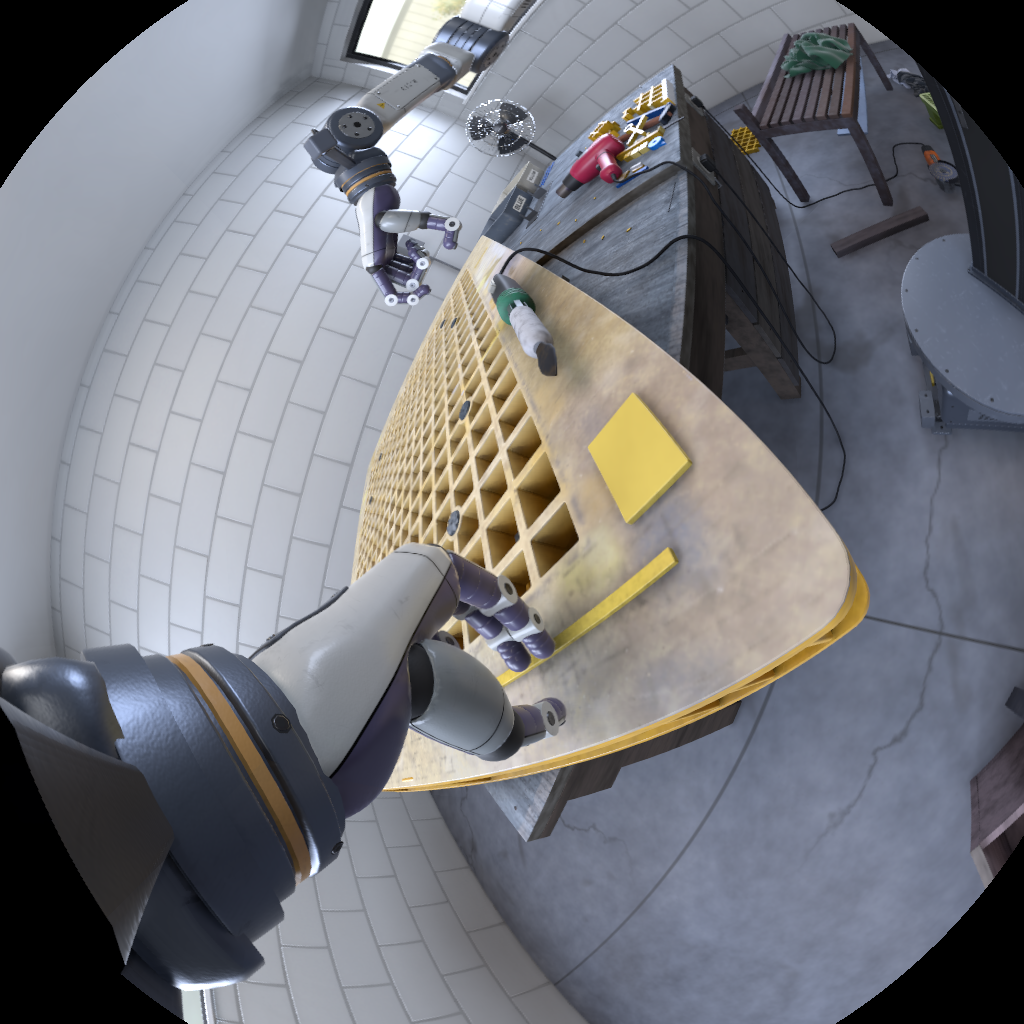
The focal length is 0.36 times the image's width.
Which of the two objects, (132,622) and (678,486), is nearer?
(678,486)

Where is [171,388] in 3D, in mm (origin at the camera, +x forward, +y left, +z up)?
(1251, 1800, 653)

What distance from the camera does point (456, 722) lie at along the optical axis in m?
0.089

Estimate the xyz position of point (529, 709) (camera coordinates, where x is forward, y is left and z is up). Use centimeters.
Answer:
(13.3, -0.7, -8.0)

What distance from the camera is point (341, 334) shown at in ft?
5.540

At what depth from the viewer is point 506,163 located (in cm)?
199.3

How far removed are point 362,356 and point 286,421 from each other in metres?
0.542

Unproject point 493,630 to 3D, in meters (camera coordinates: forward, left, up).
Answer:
(0.187, 0.010, -0.063)

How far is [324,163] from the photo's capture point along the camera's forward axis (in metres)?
0.237

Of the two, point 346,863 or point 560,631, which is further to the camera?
point 346,863

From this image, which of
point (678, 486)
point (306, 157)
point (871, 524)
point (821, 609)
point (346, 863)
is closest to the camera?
point (821, 609)

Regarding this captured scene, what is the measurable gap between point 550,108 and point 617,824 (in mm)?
4173

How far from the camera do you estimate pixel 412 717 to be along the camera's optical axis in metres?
0.087

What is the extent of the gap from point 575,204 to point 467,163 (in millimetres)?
2186

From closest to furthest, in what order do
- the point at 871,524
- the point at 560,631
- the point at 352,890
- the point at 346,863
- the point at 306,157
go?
the point at 560,631 < the point at 871,524 < the point at 352,890 < the point at 346,863 < the point at 306,157

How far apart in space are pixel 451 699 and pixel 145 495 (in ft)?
7.339

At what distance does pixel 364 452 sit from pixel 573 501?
1.835m

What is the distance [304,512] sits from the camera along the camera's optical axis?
169.8 centimetres

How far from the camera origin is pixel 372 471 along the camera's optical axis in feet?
4.205

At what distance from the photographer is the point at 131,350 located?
1068 millimetres

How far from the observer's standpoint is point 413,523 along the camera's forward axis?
1.814 ft

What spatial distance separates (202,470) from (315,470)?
650 millimetres

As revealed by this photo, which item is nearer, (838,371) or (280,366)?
(838,371)
